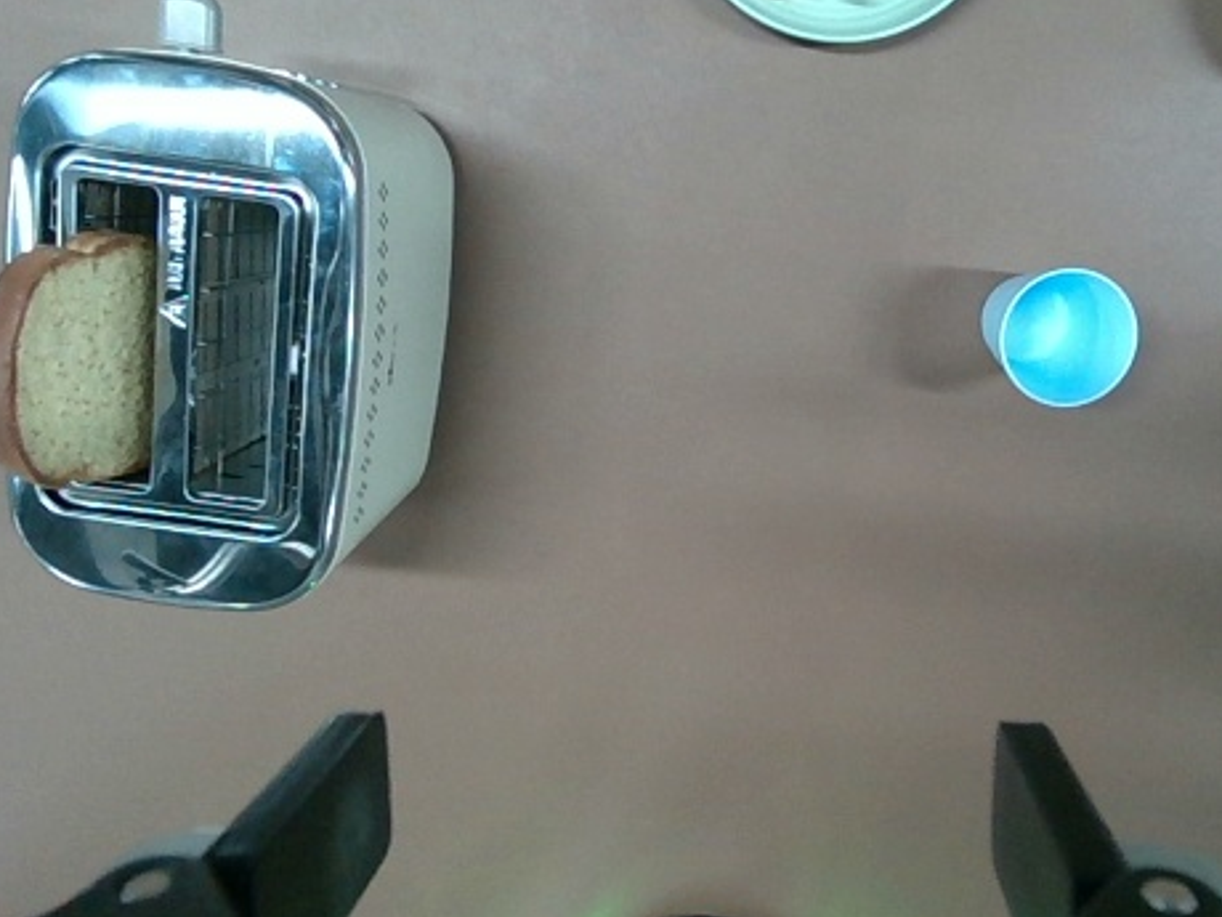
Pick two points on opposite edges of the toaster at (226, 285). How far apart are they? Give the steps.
Physical span: about 24.9 cm
Edges: (208, 604), (239, 62)
Span in the image = sqrt((239 - 208)^2 + (604 - 62)^2) = 543 px
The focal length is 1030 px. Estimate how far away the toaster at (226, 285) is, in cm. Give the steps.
Distance from the camera = focal length * physical span / span in the image = 1030 * 24.9 / 543 = 47.2 cm
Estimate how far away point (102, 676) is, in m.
0.674
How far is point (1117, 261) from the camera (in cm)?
64.5
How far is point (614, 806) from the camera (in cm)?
70.5
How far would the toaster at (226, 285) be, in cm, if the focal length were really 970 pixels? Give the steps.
Distance from the camera = focal length * physical span / span in the image = 970 * 24.9 / 543 = 44.5 cm
